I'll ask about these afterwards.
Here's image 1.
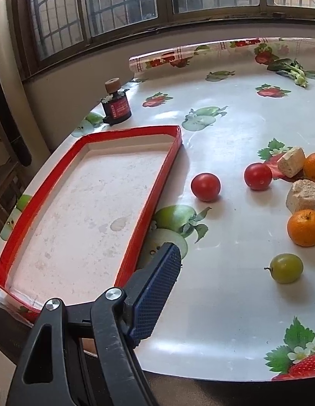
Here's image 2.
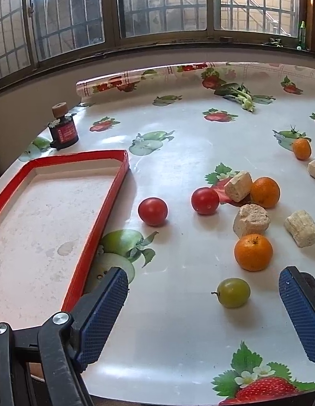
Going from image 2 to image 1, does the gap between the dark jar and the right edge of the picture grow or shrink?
shrink
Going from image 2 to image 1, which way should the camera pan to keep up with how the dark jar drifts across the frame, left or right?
right
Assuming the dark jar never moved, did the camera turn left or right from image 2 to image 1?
left
